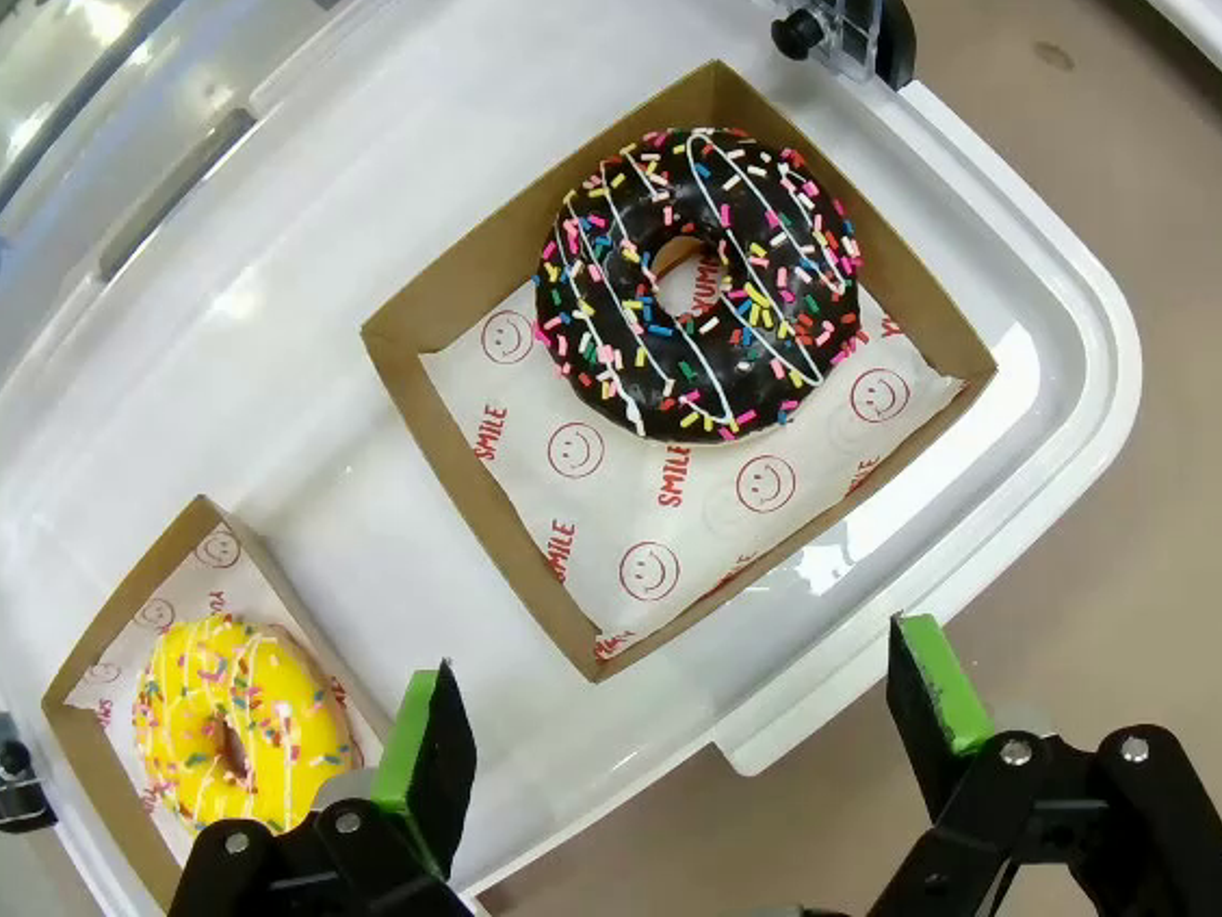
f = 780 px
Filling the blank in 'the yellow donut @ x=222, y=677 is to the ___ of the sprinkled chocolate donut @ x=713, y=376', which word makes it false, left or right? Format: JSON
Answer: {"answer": "right"}
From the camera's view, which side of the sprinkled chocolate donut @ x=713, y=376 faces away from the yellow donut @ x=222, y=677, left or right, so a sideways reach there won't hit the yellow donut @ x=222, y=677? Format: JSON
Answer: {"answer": "right"}
